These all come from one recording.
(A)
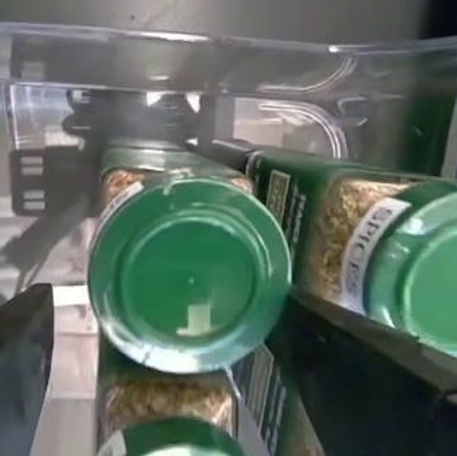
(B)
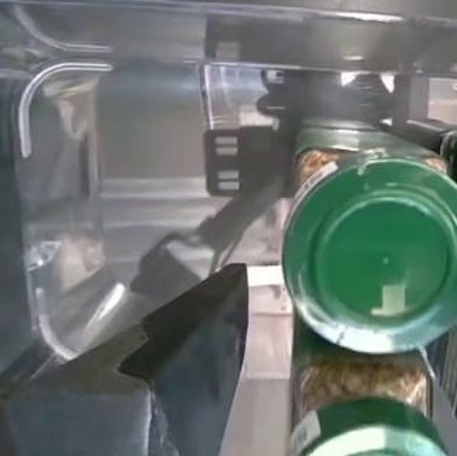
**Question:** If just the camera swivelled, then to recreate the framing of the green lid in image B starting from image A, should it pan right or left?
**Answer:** left

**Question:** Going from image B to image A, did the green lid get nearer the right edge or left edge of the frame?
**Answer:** left edge

